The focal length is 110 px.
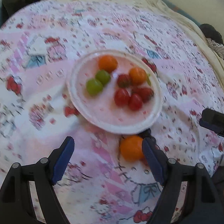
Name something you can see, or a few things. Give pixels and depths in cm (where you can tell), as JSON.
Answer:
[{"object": "cream blanket", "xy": [204, 40]}, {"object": "white plate", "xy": [70, 85], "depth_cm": 17.3}]

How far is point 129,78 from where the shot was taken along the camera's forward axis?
8.50 inches

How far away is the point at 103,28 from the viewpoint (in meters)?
0.284

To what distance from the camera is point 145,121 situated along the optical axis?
0.196m

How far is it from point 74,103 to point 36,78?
0.104 metres

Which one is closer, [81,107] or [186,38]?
[81,107]

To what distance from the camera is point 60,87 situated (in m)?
0.177

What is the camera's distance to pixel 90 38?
0.242m

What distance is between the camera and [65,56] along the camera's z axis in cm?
19.6

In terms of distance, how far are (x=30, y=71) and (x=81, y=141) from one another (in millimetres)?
172

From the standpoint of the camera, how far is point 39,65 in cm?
17.3

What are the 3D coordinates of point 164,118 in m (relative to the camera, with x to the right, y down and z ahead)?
(0.119, 0.015, 0.225)

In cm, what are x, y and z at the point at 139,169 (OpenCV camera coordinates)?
(4.8, 9.9, 16.4)

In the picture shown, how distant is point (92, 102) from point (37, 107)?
104 millimetres

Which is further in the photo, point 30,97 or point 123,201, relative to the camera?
point 30,97

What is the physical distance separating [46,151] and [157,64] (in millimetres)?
328

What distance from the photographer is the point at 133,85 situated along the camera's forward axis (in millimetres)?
226

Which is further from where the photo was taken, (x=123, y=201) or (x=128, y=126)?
(x=128, y=126)
